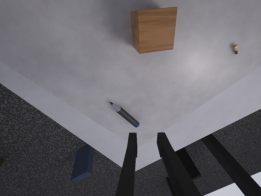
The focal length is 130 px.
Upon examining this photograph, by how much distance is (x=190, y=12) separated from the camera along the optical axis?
0.213 m

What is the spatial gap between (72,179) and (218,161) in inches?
66.55

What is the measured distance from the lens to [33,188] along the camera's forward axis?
185.2cm

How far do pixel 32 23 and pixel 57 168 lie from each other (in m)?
2.025

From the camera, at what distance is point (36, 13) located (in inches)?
7.07

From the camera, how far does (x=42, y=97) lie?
9.78 inches

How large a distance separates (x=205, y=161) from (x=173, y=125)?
257.5 cm

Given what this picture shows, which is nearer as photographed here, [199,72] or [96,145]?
[199,72]

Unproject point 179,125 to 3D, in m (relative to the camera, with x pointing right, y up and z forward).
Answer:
(0.141, -0.078, 0.365)

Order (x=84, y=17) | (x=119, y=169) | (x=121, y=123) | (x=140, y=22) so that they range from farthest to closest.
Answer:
(x=119, y=169) > (x=121, y=123) > (x=84, y=17) > (x=140, y=22)

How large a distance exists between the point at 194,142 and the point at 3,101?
7.604 ft

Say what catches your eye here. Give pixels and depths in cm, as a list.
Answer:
- bolt [235, 48]: 25.7 cm
- marker [125, 115]: 28.9 cm
- cube [153, 29]: 16.9 cm

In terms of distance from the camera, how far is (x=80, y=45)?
21.1 cm

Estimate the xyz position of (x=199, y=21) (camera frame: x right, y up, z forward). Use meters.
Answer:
(0.120, 0.135, 0.222)

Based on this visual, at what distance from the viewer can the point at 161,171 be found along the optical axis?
224.5 centimetres

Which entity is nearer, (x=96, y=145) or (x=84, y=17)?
(x=84, y=17)

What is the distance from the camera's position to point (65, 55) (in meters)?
0.215

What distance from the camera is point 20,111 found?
1.161 meters
